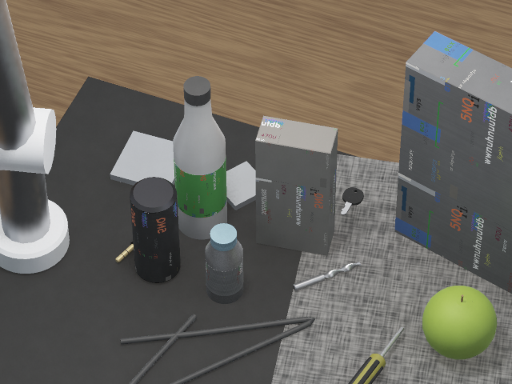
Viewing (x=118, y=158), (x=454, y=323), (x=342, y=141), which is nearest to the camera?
(x=454, y=323)

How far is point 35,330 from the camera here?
2.46 metres

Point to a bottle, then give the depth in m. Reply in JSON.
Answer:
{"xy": [224, 265], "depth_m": 2.435}

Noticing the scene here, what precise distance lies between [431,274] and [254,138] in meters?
0.30

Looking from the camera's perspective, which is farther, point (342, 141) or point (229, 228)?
point (342, 141)

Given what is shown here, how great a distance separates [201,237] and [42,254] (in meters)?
0.19

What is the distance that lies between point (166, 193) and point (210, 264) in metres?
0.10

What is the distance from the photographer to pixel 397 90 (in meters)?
3.86

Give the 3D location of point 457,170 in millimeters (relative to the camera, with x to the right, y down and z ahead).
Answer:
(224, -24, 2407)

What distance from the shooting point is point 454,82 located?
2318mm

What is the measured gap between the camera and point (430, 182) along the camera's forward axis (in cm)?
245.2

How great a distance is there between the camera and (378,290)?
8.200 feet

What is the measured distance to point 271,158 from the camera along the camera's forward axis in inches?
95.54

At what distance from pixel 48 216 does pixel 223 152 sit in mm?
220

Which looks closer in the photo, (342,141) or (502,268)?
(502,268)

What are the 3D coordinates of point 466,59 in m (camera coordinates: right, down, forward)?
(0.228, -0.143, 2.340)

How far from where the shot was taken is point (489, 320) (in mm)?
2392

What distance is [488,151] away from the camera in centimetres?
235.3
